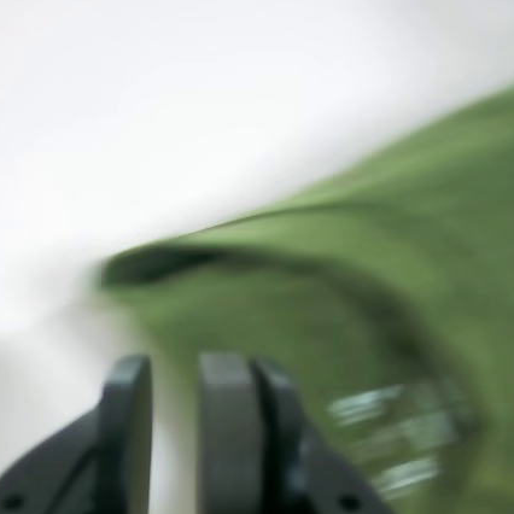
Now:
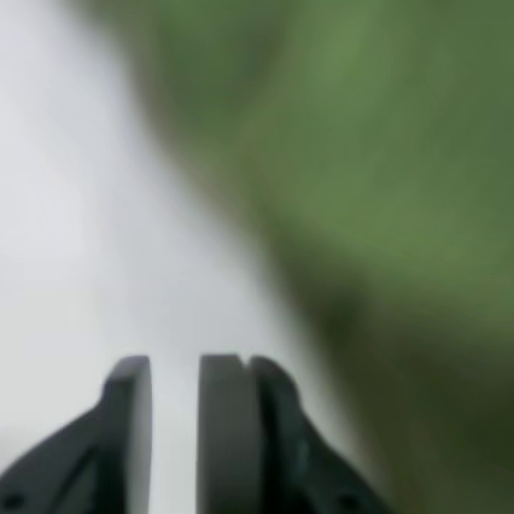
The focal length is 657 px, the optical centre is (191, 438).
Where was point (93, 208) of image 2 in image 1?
hidden
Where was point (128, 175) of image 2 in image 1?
hidden
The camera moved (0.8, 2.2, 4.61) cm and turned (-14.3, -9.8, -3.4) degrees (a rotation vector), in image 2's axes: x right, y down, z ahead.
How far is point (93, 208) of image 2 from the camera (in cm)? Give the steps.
In image 1: hidden, so can't triangulate
Depth ≈ 18.8 cm
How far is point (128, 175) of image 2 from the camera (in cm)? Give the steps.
In image 1: hidden, so can't triangulate
Depth ≈ 18.3 cm
